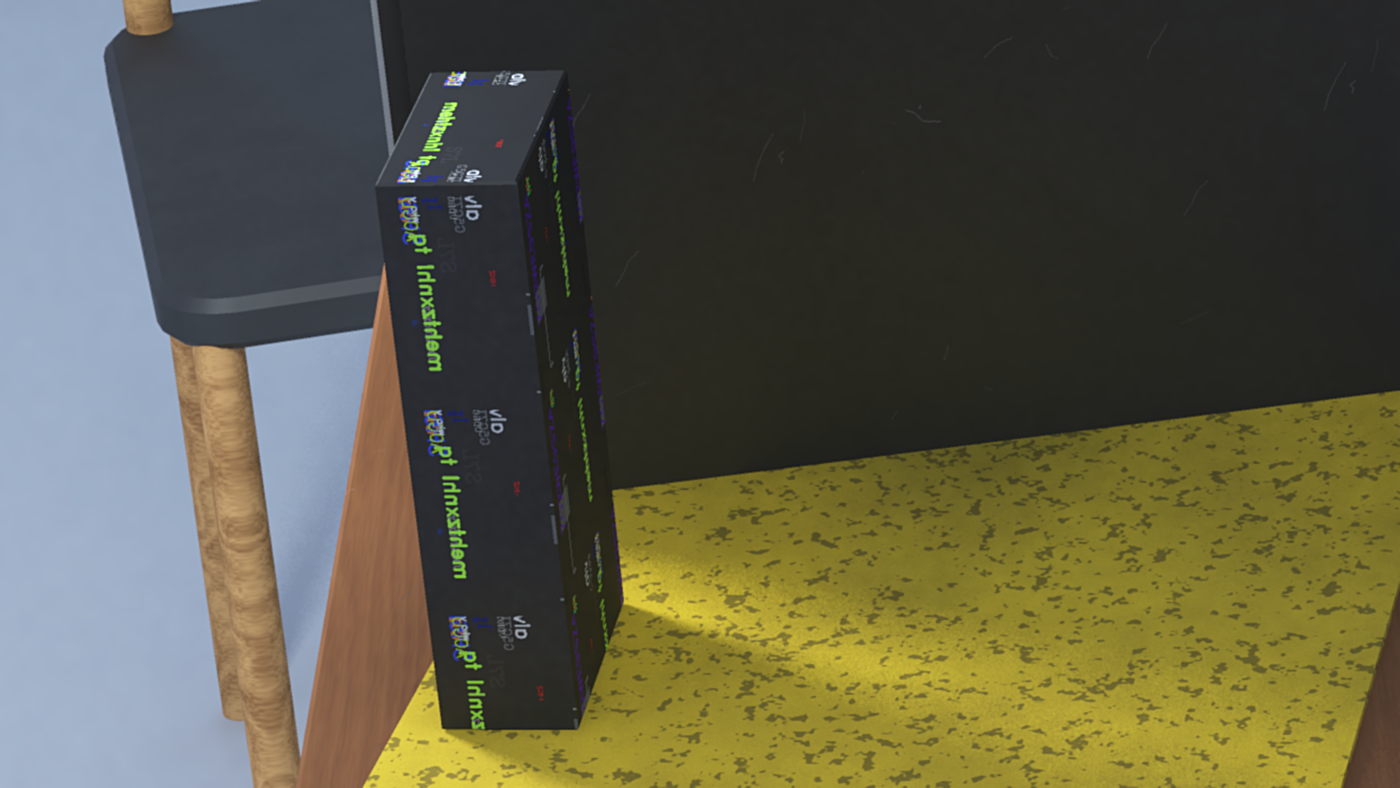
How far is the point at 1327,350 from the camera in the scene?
2.00 meters

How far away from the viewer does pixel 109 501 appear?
4.13 meters

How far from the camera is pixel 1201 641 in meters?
1.88

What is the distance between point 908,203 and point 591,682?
19.7 cm

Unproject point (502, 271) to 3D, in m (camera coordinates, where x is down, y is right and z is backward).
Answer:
(-0.035, -0.057, -1.795)

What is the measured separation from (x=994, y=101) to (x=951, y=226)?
4.4cm

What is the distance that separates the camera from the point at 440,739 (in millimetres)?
1863

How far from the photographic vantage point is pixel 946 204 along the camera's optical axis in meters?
1.97

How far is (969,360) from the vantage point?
78.47 inches

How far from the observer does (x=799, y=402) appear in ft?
6.54

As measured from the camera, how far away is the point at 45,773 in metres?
3.81

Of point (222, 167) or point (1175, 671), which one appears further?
point (222, 167)

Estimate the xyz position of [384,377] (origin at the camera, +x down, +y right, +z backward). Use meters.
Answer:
(-0.006, -0.106, -2.096)

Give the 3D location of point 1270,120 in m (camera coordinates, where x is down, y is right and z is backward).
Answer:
(-0.086, 0.180, -1.968)

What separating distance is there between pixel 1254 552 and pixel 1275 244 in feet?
0.38

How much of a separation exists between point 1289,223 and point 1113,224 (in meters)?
0.06

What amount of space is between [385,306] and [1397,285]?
0.36m

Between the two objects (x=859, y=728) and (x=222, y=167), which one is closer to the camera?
(x=859, y=728)

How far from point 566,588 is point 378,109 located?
169.0 centimetres

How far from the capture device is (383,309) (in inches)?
84.41

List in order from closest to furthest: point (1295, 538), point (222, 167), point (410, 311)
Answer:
point (410, 311) → point (1295, 538) → point (222, 167)

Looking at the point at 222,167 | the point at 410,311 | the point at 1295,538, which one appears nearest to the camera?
the point at 410,311
